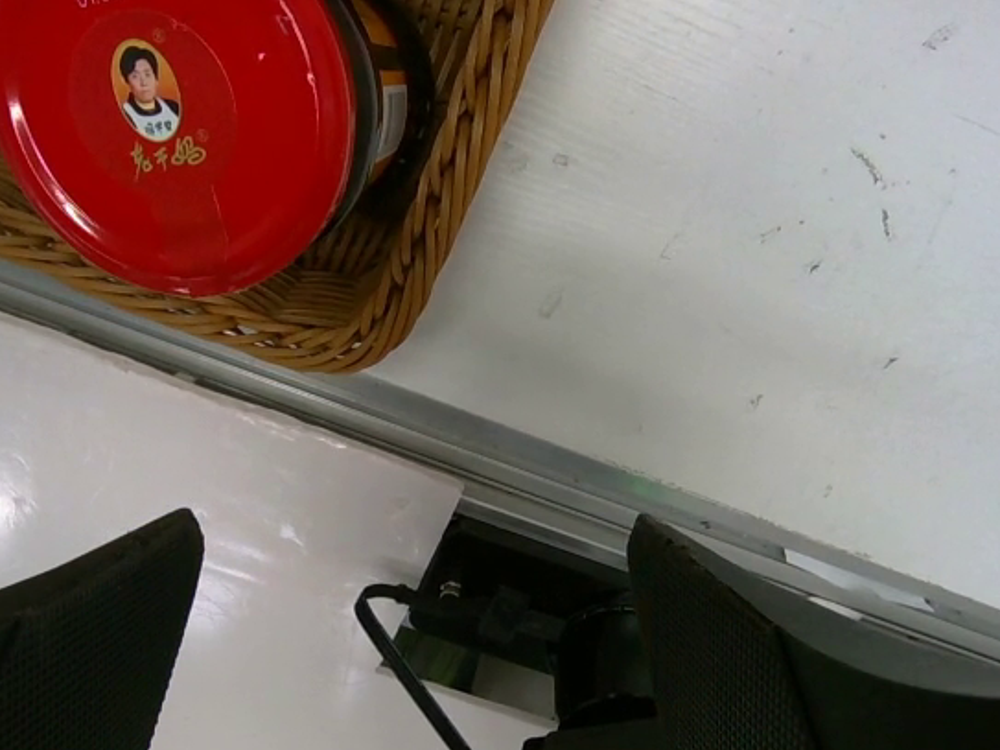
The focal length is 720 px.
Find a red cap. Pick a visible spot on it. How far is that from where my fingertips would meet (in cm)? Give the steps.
Where the fingertips would meet: pixel (411, 530), depth ≈ 14.9 cm
Red cap: pixel (177, 129), depth ≈ 12.2 cm
Ahead = object depth - fingertip depth = 12.2 - 14.9 = -2.7 cm
Right of the fingertips ≈ -3.9 cm
Down from the fingertips ≈ -7.1 cm
Total distance = √(ahead² + right² + down²) = √((-2.7)² + (-3.9)² + (-7.1)²) = 8.5 cm
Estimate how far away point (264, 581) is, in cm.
36.5
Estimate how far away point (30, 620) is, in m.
0.091
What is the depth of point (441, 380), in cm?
30.2
